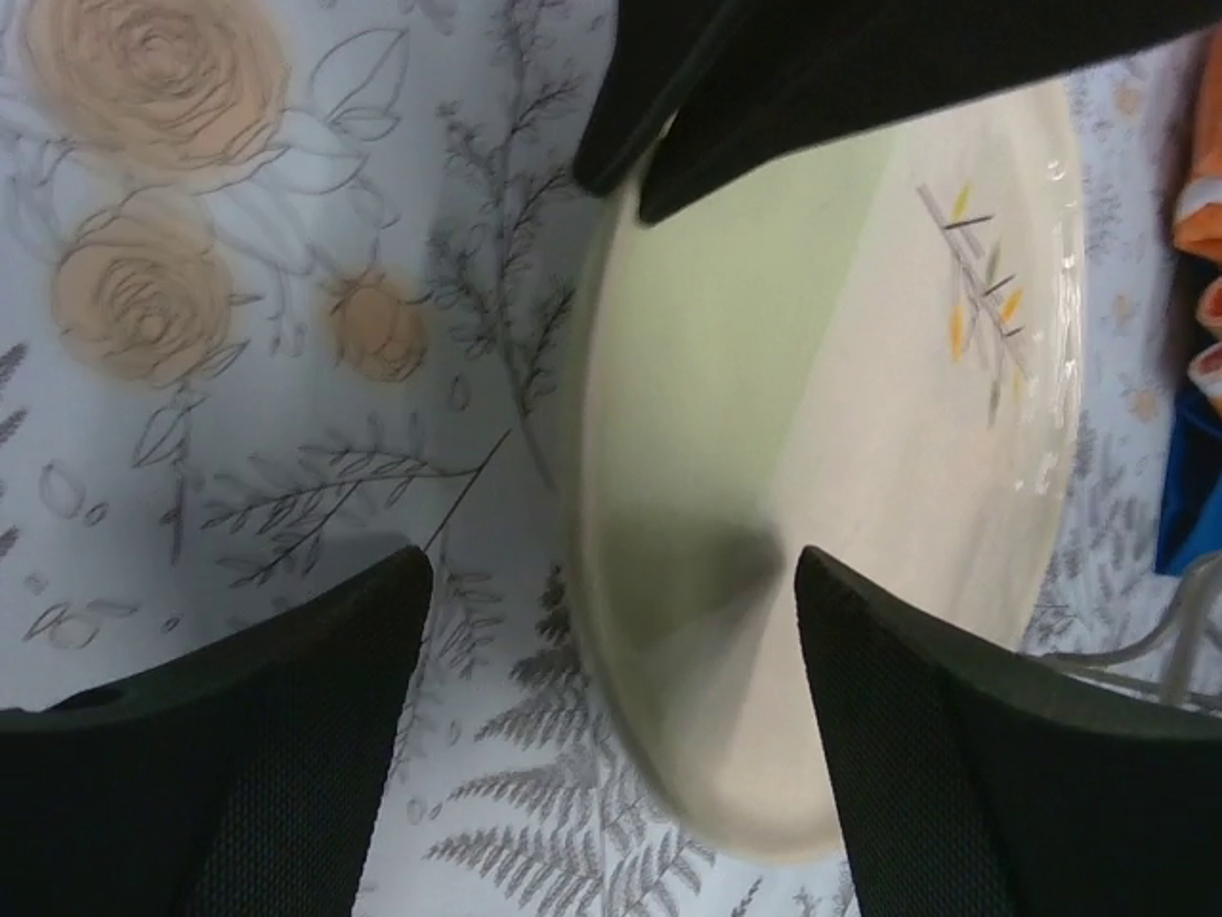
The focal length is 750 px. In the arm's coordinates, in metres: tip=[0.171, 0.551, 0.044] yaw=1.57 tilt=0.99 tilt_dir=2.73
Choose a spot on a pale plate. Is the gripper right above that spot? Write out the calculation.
Pale plate: at (936, 463)
Where the gripper would land: (604, 563)
Error right in the picture: about 0.116 m
Error up in the picture: about 0.020 m
Picture right, in the arm's axes = (cos(yaw), sin(yaw)) = (cos(1.57), sin(1.57)) = (0.001, 1.000)
Picture up, in the arm's axes = (-sin(yaw), cos(yaw)) = (-1.000, 0.001)
Move = error right * picture right + error up * picture up = 0.116 * (0.001, 1.000) + 0.020 * (-1.000, 0.001) = (-0.020, 0.116) m
Goal = tip + move = (0.171, 0.551) + (-0.020, 0.116) = (0.151, 0.667) m
Length of the move = sqrt((-0.020)^2 + 0.116^2) = 0.118 m
Lined up (within 0.02 m)? 0.118 >= 0.02, so no
